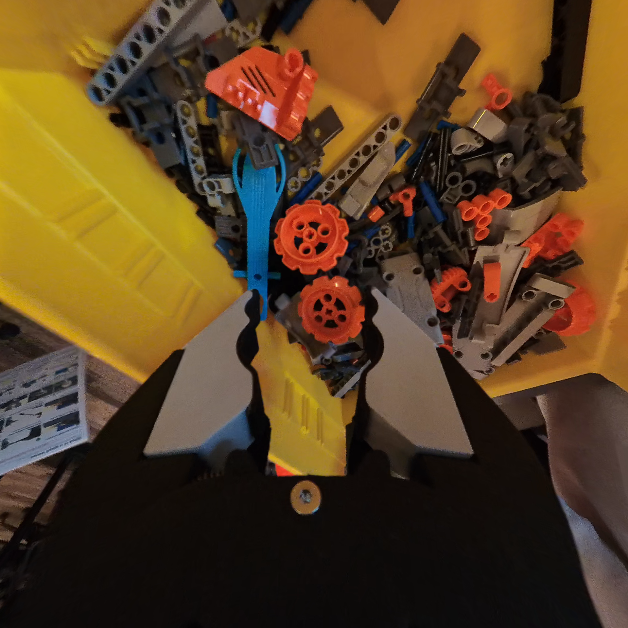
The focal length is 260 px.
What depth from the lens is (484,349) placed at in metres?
0.178

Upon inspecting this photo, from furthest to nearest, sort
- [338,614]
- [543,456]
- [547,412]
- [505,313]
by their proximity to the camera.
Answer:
[543,456] > [547,412] > [505,313] > [338,614]

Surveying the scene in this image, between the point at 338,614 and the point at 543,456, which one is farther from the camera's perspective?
the point at 543,456

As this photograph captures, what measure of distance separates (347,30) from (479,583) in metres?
0.173

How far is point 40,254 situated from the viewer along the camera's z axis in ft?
0.255

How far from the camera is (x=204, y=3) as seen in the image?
97 mm

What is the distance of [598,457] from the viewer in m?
0.270

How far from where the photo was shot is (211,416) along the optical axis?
6.9 centimetres

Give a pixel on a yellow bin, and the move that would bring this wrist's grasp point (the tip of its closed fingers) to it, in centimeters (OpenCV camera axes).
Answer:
(102, 210), offset (-7.9, -2.4, -5.4)

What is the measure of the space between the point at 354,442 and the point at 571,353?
0.171 m

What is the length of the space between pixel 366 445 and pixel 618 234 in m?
0.187

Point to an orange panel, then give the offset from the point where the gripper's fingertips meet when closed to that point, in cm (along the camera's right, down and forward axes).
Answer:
[261, 90], offset (-2.1, -7.7, -4.5)

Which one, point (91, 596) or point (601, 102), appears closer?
point (91, 596)

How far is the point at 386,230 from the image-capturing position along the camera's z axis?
157 mm

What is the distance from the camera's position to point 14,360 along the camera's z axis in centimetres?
126.5

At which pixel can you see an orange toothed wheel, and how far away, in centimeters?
(331,309), 13.7 centimeters

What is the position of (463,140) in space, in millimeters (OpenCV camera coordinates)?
(70, -81, 123)

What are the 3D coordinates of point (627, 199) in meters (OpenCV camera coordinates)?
(0.138, -0.050, 0.116)

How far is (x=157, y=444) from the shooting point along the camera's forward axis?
0.063 m

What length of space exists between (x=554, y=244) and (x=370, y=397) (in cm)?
16.3
